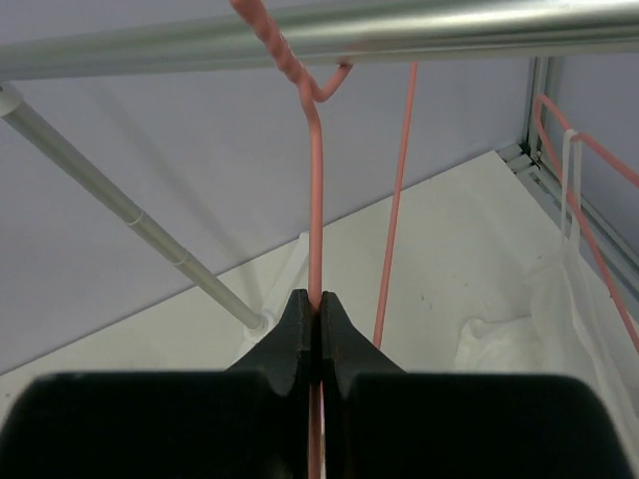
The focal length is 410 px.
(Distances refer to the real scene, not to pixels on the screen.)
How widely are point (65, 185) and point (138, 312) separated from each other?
335 mm

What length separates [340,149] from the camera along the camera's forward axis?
62.3 centimetres

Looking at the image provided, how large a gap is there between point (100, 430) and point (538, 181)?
0.76m

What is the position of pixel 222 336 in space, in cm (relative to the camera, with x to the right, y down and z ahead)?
(-16.6, 16.7, 69.8)

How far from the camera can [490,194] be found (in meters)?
0.67

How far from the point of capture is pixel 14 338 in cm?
74.6

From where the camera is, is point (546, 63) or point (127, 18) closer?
point (127, 18)

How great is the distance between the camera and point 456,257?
63.5 cm

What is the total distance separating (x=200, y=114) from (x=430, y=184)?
1.335ft

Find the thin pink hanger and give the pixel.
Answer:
[315, 202]

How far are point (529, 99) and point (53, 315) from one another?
2.946 ft

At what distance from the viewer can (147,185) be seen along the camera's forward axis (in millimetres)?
573

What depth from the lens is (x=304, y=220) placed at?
2.387 ft

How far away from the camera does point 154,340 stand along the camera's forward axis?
2.439 feet

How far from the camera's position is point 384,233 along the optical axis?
70.1 cm

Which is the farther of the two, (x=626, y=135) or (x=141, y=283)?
(x=141, y=283)

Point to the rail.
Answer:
(234, 46)

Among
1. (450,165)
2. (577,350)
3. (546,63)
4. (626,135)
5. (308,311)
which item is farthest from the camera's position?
(450,165)

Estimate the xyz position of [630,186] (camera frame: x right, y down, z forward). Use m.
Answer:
(0.418, -0.072, 0.544)
